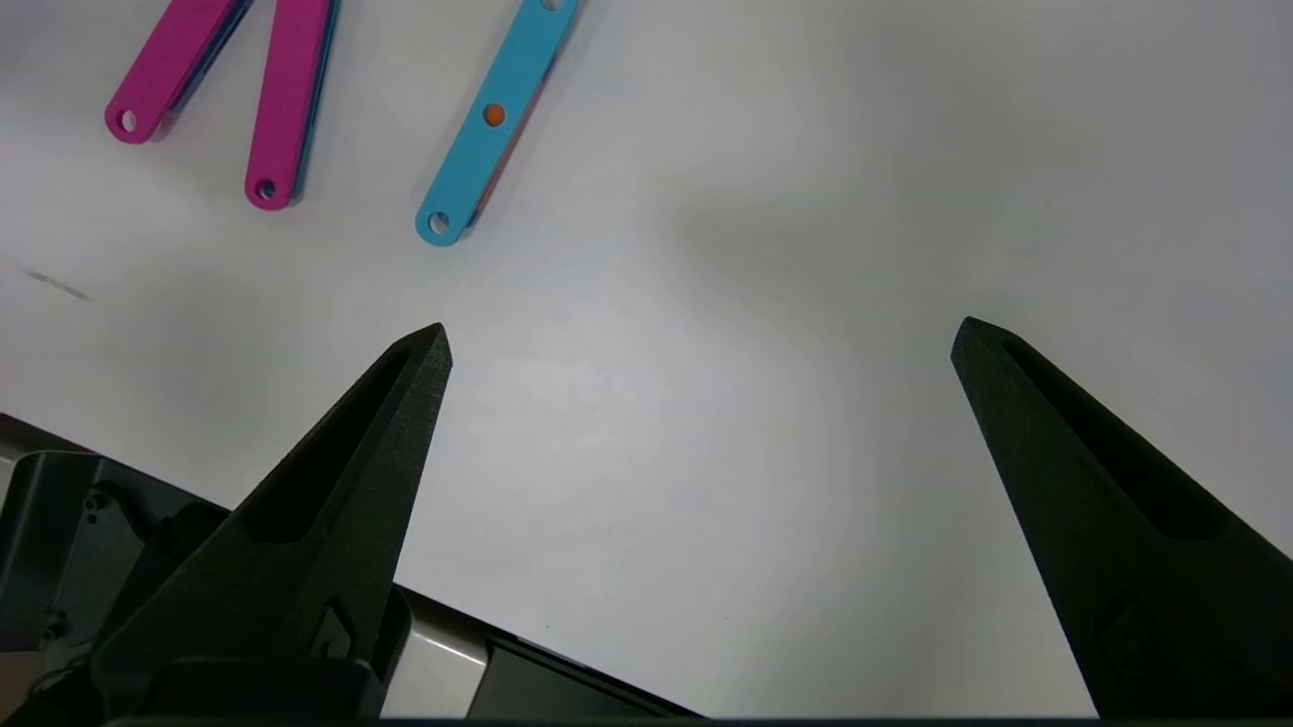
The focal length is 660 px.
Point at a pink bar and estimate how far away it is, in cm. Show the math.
Location: (177, 33)
Opposite edges: (143, 48), (189, 76)
Size in the image = √((189 - 143)² + (76 - 48)²) = 54 px
Real size ≈ 2.2 cm
Depth = focal length × real size / size in the image = 660 × 2.2 / 54 = 26.9 cm
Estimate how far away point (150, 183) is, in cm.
29.8
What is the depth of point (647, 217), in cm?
28.3
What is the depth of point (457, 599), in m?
0.32
